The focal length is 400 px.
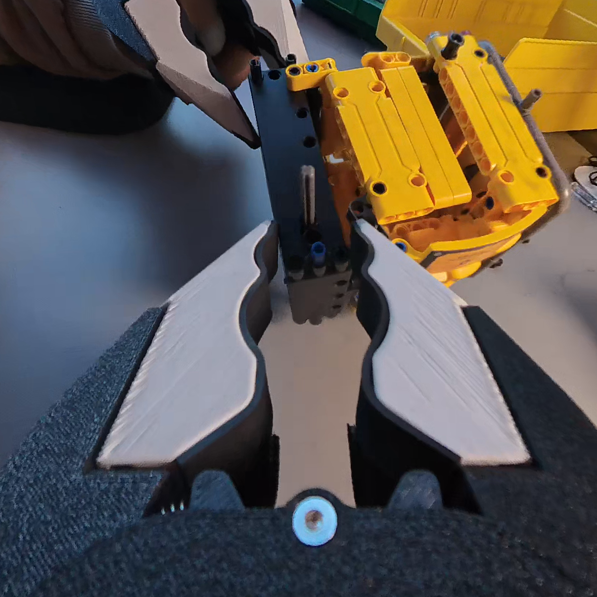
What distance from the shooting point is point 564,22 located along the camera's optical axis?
51.1cm

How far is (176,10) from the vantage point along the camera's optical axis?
195 millimetres

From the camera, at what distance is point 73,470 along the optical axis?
66mm

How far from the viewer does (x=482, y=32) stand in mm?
502

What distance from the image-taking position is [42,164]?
0.28 metres

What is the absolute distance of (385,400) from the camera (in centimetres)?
7.3

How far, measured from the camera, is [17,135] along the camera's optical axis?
0.977 feet

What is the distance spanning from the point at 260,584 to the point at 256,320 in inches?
2.37

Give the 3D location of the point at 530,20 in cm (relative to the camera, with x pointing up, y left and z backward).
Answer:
(39.7, -33.1, -51.2)

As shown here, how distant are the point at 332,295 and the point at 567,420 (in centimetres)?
9.8

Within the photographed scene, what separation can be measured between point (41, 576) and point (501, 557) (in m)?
0.06

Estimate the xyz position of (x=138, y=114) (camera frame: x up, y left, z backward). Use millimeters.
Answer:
(151, 128, -316)

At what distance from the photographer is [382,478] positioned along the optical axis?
0.18 metres

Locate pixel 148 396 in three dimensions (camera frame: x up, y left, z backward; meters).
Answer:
(-0.017, 0.027, -0.076)

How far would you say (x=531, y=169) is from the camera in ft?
0.46
